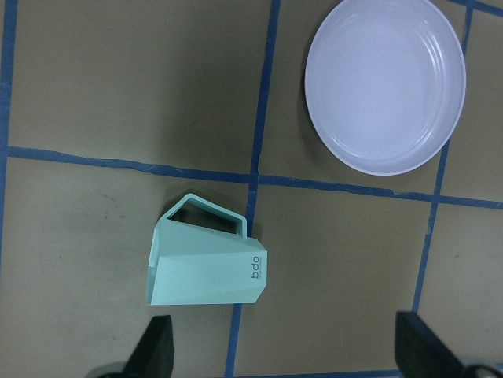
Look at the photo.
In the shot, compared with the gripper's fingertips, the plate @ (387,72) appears higher.
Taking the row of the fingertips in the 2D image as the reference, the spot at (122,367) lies below it.
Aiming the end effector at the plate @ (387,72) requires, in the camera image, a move up.
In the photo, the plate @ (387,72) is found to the right of the gripper.
